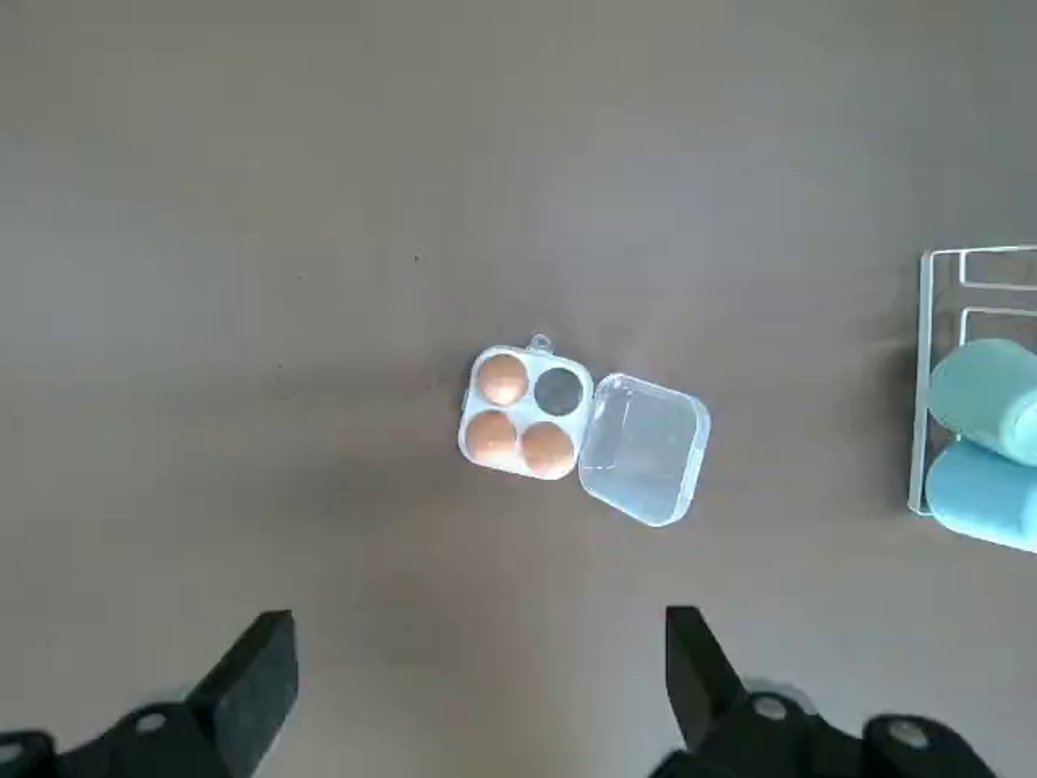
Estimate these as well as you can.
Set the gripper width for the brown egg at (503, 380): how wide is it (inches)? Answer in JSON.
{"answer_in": 1.6}
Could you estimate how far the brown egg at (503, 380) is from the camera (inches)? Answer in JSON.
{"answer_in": 20.0}
